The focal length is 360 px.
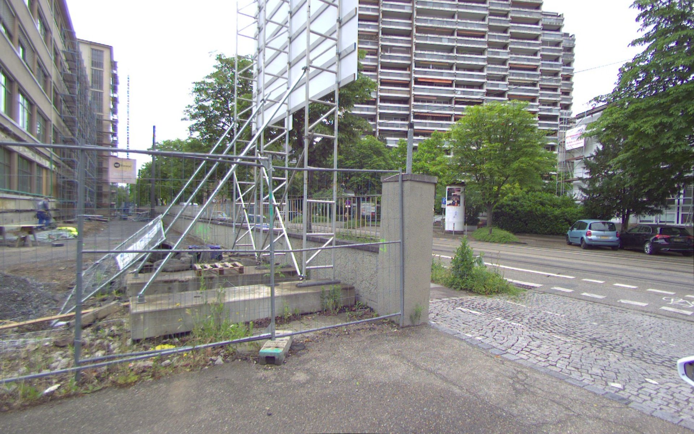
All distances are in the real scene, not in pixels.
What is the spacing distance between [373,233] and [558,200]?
2998 cm

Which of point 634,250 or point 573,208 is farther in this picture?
point 573,208

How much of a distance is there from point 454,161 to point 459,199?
3.04m

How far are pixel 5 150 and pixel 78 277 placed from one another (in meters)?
22.0

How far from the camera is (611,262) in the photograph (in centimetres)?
1257

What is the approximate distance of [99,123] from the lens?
6252cm

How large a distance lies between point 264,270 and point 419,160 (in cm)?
4315

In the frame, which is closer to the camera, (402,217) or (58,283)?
(402,217)

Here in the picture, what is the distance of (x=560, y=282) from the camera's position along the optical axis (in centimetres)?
895

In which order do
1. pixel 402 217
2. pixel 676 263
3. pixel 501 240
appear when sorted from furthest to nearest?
pixel 501 240 → pixel 676 263 → pixel 402 217

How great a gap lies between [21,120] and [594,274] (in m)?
33.7

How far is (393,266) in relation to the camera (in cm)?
474

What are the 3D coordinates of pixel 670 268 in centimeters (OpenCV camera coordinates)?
(1005, 148, 1114)

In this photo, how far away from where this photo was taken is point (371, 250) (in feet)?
17.3

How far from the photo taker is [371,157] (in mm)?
39653

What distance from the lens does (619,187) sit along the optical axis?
2421cm

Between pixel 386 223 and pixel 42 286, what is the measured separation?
629 centimetres

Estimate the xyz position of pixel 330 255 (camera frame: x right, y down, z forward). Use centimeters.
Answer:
(-32, 59, 612)

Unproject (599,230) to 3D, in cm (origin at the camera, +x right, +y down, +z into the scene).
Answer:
(1345, 58, 1915)

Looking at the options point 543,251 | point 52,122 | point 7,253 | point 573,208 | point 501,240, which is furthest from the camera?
point 52,122

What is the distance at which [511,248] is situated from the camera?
16692 mm

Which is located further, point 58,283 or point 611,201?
point 611,201

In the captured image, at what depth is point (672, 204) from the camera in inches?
1122
